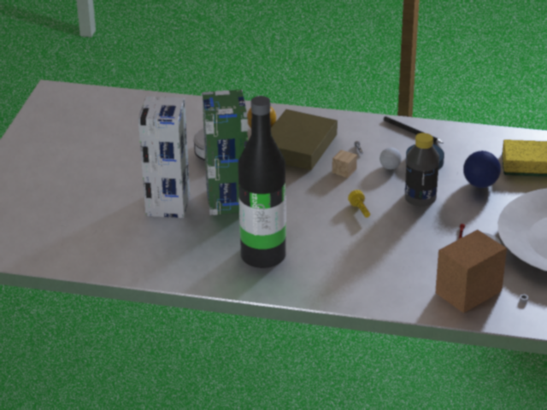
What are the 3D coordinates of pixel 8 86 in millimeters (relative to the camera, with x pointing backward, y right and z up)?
(-4349, -830, 372)

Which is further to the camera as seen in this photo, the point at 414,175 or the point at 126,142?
the point at 126,142

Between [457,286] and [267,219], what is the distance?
32.3 centimetres

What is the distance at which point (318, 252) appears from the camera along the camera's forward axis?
2327 mm

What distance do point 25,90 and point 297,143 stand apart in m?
1.985

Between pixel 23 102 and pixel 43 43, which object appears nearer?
pixel 23 102

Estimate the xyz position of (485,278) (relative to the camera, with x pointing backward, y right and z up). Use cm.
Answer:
(-218.8, 33.6, -11.5)

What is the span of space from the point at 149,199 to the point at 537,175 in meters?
0.700

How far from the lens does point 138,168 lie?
99.78 inches

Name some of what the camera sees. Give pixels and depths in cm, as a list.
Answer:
- cube (344, 163): 248.8 cm
- bottle (421, 172): 238.8 cm

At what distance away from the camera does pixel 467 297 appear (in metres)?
2.182

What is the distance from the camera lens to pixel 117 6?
4.778 meters

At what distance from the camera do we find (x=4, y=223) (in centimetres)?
240.2

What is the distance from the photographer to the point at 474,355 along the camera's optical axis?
331.4cm

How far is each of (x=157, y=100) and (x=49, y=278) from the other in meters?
0.350

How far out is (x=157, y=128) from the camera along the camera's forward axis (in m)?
2.304

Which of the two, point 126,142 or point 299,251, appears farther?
point 126,142

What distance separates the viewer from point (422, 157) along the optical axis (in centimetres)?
237.9
